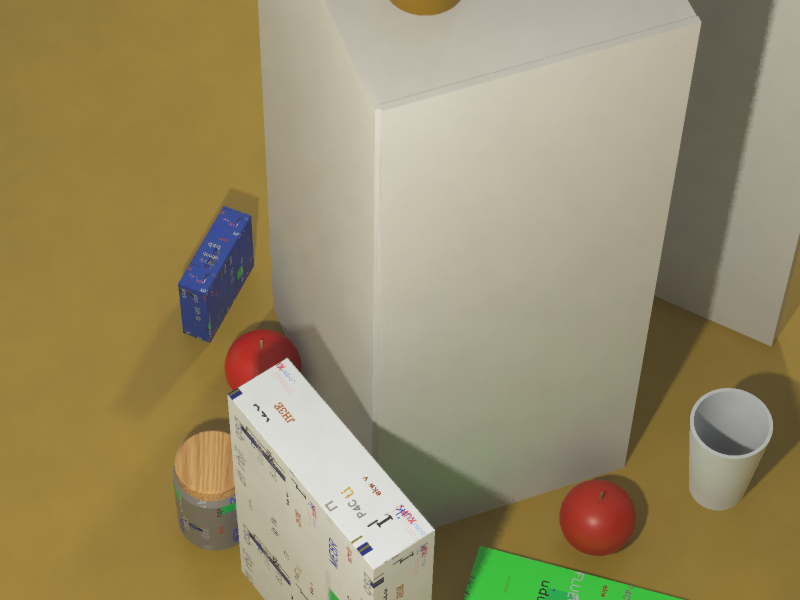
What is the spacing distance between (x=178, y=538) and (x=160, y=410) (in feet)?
0.411

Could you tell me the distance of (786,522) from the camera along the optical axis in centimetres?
205.0

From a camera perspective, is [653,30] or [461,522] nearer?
[653,30]

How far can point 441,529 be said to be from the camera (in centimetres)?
204.2

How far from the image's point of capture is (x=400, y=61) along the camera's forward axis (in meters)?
1.589

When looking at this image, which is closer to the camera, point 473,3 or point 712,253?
point 473,3

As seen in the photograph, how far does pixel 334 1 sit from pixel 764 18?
38.3cm

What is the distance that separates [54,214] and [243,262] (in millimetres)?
190

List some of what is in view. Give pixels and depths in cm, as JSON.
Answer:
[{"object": "cup", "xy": [726, 445], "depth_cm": 205.7}, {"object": "box", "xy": [216, 274], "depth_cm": 209.2}]

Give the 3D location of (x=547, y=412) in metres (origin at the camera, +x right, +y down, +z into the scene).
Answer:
(0.116, 0.089, 1.954)

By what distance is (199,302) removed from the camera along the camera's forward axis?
209.6 cm

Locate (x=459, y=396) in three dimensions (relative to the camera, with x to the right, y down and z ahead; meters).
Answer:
(0.045, 0.073, 1.885)

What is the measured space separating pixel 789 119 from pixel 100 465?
2.092 feet

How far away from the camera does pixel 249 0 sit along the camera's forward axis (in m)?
2.366

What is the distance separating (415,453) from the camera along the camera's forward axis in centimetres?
193.1

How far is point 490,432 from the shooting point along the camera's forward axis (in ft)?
6.389

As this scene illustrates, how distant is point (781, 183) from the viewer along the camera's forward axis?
1972 mm
